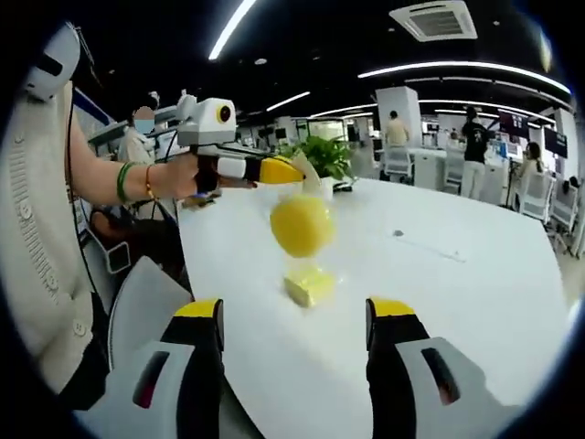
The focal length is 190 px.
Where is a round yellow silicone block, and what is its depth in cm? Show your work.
Position in the image: (302, 223)
Edge pixels: (289, 197), (316, 252)
Apparent span = √((316 − 289)² + (252 − 197)²) = 61 px
Real span ≈ 7.3 cm
Distance = focal length × real span ÷ apparent span = 190 × 7.3 ÷ 61 = 22.7 cm
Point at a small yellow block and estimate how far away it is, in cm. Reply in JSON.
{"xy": [307, 283], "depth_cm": 37.8}
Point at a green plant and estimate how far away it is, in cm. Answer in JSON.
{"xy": [327, 155], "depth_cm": 81.8}
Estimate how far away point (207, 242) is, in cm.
71.3
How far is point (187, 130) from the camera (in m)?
0.201
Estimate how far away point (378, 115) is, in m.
4.684
